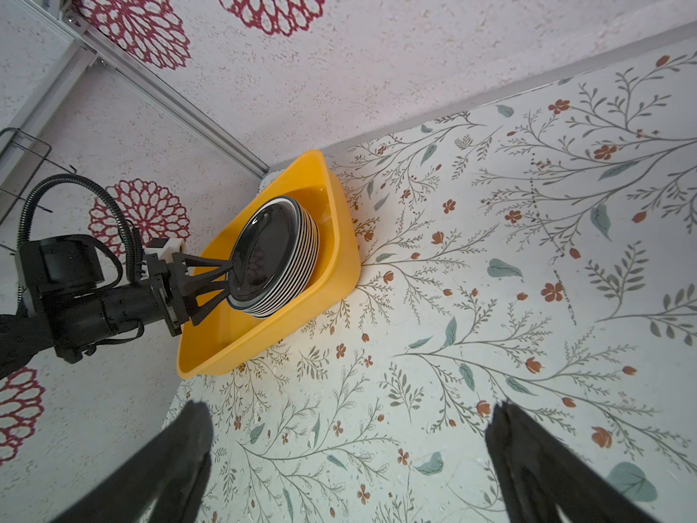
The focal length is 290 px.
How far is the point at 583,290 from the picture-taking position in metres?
0.233

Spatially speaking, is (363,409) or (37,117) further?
(37,117)

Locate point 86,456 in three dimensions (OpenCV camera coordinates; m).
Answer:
(-0.476, 0.331, 0.554)

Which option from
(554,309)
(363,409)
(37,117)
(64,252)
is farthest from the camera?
(37,117)

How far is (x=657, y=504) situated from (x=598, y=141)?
264mm

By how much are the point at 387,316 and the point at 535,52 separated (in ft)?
1.143

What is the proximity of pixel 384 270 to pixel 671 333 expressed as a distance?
251mm

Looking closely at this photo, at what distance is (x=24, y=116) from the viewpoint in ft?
1.519

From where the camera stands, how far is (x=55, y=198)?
1.680 feet

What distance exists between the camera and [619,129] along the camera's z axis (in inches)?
10.17

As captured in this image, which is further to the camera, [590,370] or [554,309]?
[554,309]

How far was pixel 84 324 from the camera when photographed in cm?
35.6

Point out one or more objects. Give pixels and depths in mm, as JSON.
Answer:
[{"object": "yellow-orange plastic bin", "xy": [330, 289], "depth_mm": 350}]

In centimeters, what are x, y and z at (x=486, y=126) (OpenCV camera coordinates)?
(17.2, -15.7, 35.4)

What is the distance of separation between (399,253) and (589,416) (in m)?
0.223

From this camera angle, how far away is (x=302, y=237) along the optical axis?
0.409 meters

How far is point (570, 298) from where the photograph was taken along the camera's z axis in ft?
0.776

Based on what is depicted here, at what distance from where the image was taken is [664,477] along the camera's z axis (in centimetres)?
17.5
